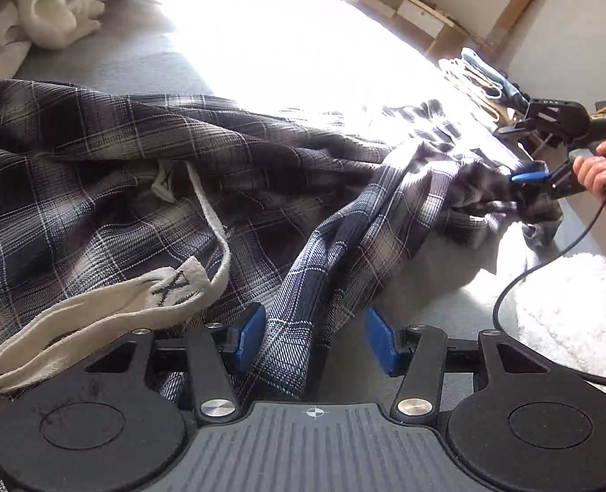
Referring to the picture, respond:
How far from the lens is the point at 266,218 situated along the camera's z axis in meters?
0.20

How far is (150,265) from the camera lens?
156 millimetres

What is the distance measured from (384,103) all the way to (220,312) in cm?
39.0

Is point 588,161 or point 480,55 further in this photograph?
point 480,55

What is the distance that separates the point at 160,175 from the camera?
0.18 m

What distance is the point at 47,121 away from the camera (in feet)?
0.47

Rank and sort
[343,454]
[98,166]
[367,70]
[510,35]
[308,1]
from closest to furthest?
1. [343,454]
2. [98,166]
3. [367,70]
4. [308,1]
5. [510,35]

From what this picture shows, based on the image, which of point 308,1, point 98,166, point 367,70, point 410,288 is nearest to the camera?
point 98,166

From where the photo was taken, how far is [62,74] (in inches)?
8.16

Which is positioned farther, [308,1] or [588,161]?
[308,1]

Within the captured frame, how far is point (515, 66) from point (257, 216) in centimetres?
194.5

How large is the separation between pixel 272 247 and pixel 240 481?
0.16m

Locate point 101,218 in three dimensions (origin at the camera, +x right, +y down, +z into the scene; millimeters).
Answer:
(-108, -13, 154)

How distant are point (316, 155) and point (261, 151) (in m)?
0.04

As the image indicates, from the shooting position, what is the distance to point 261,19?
1.554 ft

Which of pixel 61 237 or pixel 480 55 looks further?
pixel 480 55

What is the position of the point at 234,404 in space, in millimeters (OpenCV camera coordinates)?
(-15, 34, 65)

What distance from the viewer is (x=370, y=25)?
0.87m

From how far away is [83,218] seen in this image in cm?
14.7

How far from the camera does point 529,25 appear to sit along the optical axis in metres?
1.20

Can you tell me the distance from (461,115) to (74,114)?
68.5 centimetres

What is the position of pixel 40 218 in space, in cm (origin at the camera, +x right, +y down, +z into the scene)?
(-14.4, -1.3, 13.9)

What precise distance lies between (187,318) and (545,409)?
5.37 inches
